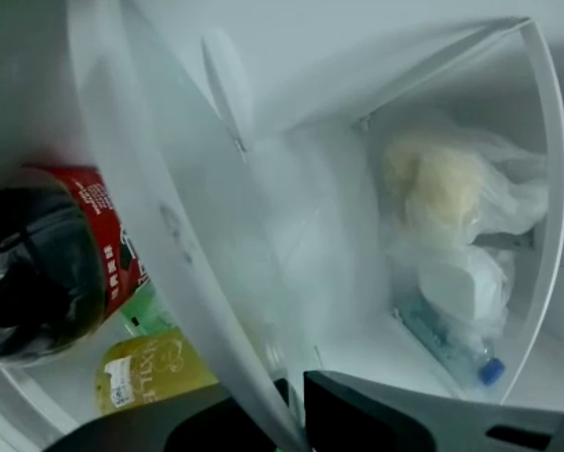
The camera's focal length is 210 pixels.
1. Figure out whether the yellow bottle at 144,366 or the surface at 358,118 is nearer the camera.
The yellow bottle at 144,366
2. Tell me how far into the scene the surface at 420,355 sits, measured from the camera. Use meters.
0.27 m
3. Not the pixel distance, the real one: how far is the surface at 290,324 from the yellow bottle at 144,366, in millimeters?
299 mm
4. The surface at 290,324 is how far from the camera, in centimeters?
37 cm
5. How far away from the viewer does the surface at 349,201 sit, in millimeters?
354 mm
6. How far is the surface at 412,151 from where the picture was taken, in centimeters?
24 cm
